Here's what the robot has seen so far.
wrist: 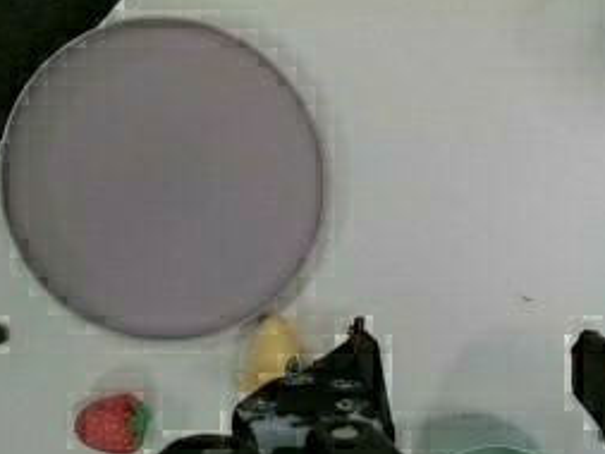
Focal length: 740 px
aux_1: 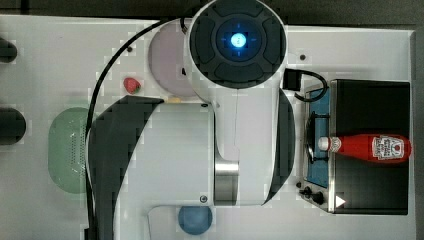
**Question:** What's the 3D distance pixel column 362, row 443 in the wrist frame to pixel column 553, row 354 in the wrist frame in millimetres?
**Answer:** 469 millimeters

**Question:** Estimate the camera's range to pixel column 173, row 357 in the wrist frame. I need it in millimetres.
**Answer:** 550 millimeters

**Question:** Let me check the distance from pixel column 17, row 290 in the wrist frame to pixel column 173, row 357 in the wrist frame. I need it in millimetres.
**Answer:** 123 millimeters

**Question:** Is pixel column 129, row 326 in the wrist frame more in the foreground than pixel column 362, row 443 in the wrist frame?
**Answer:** no

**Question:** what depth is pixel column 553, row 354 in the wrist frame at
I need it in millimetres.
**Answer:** 538 millimeters

